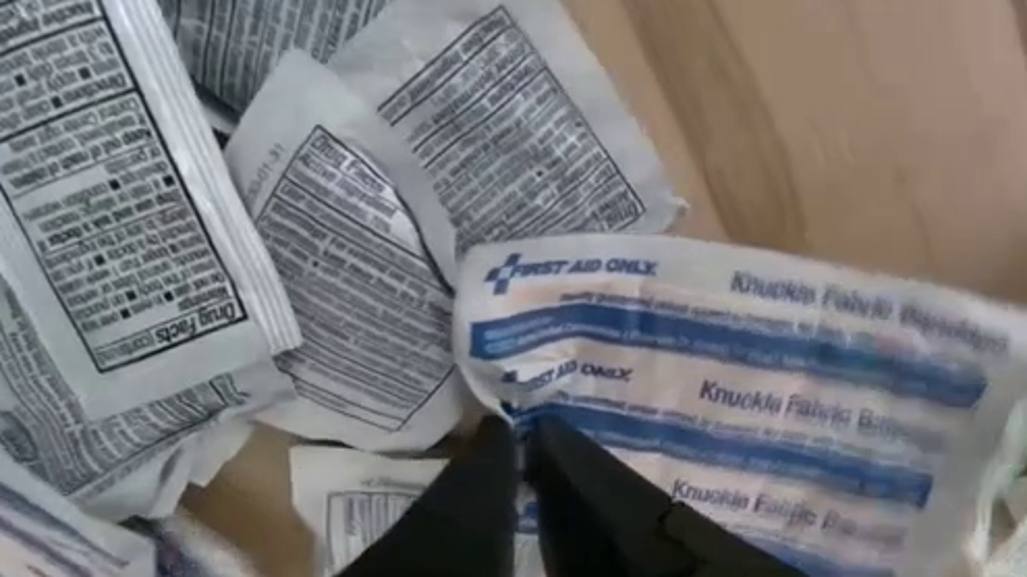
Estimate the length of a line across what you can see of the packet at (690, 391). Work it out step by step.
True size ~ 8.7 cm
Edge pixels: (454, 339), (985, 457)
Size in pixels = sqrt((985 - 454)**2 + (457 - 339)**2) = 544 px
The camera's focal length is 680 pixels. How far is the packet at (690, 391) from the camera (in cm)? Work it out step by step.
Depth = focal length * true size / size in pixels = 680 * 8.7 / 544 = 10.9 cm
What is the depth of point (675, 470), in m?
0.11
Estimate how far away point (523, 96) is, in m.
0.09
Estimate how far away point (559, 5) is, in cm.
8.3
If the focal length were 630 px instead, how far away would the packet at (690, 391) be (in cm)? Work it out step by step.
Depth = focal length * true size / size in pixels = 630 * 8.7 / 544 = 10.1 cm
